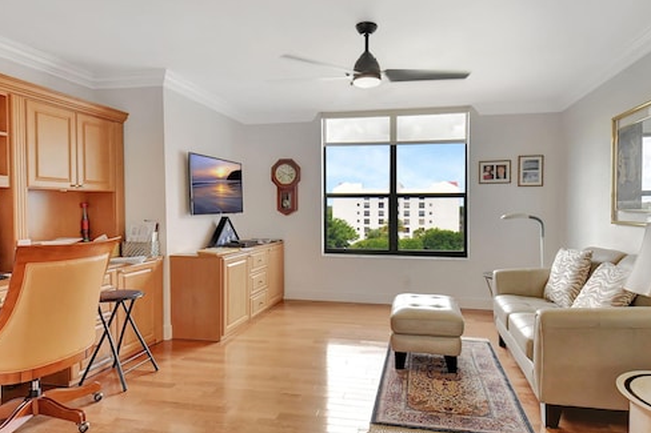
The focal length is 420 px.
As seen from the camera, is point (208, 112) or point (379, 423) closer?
point (379, 423)

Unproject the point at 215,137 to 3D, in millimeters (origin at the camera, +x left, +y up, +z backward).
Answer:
(1280, 917, -5111)

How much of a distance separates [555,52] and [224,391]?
3.66m

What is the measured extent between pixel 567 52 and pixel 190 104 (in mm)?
3570

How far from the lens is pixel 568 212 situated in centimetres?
462

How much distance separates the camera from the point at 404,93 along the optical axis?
469 cm

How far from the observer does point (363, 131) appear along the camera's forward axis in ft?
18.3

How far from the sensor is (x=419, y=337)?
10.0 ft

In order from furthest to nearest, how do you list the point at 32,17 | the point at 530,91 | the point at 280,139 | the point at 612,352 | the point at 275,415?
the point at 280,139 → the point at 530,91 → the point at 32,17 → the point at 275,415 → the point at 612,352

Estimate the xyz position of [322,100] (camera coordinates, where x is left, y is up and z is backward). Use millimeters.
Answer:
(25, 1361, -5054)

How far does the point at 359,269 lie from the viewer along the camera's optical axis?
217 inches

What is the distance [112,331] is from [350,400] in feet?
6.69

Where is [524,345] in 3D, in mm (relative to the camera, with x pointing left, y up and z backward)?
(-1290, -837, -2598)

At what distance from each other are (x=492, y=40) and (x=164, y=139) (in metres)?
2.96

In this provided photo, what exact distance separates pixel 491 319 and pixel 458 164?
195cm

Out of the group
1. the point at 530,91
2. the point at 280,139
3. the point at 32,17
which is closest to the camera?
the point at 32,17

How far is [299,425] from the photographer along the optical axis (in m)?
2.41

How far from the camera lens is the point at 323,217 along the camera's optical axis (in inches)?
223

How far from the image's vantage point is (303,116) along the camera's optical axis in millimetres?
5669

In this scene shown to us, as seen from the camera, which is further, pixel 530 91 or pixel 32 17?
pixel 530 91

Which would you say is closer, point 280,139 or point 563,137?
point 563,137

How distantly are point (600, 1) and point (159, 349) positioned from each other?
13.9 ft

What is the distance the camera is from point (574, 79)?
4.05 meters
